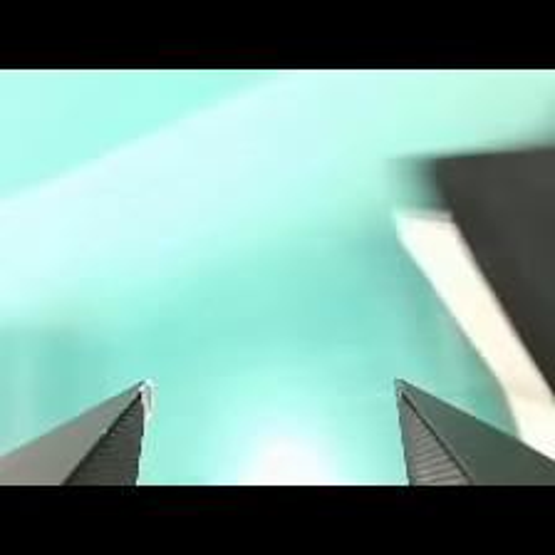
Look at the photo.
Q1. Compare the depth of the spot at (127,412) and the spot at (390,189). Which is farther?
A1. the spot at (390,189)

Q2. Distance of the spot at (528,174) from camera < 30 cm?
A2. no

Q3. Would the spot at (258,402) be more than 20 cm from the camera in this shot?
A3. yes

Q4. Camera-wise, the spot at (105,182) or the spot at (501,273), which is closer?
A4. the spot at (501,273)

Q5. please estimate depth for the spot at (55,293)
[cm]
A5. about 62.4 cm

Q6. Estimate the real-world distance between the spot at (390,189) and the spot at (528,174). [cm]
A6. about 10.5 cm

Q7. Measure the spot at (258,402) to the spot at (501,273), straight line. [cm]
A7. about 21.9 cm

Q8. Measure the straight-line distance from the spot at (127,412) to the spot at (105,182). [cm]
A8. about 53.9 cm

